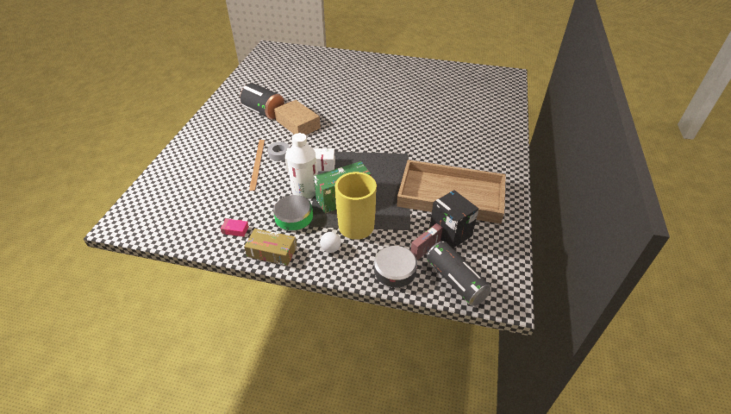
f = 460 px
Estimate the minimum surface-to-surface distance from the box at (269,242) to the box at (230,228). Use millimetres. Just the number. 29
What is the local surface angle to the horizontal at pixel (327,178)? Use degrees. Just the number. 0
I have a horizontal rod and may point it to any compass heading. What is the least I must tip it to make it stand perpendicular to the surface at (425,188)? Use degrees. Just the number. 90
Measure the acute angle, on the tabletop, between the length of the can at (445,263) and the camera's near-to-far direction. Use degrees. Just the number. 33
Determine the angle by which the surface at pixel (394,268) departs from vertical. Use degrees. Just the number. 90
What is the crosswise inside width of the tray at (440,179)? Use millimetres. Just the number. 121
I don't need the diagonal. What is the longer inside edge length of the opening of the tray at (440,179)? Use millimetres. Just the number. 222
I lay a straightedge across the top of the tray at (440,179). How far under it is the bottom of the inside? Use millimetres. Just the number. 26
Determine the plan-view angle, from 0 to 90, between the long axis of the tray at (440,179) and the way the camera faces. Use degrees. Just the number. 77
